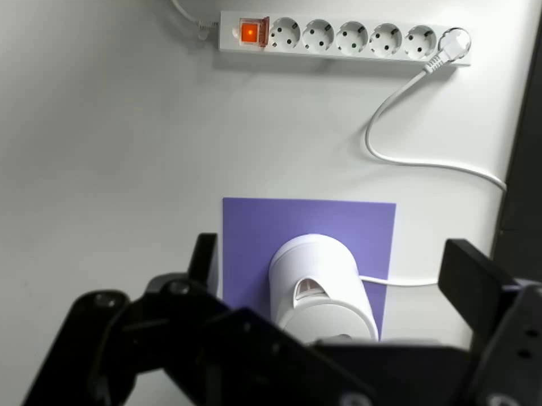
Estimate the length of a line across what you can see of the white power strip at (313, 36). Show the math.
Real size ≈ 27.8 cm
Opposite edges: (219, 30), (437, 44)
Apparent size = √((437 − 219)² + (44 − 30)²) = 218 px
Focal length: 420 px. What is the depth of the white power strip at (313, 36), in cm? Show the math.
Distance from the camera = focal length × real size ÷ apparent size = 420 × 27.8 ÷ 218 = 53.6 cm
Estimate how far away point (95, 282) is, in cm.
68.0
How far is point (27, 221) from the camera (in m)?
0.66
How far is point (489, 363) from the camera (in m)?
0.08
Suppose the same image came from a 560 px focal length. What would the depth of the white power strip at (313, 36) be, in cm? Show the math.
Distance from the camera = focal length × real size ÷ apparent size = 560 × 27.8 ÷ 218 = 71.4 cm
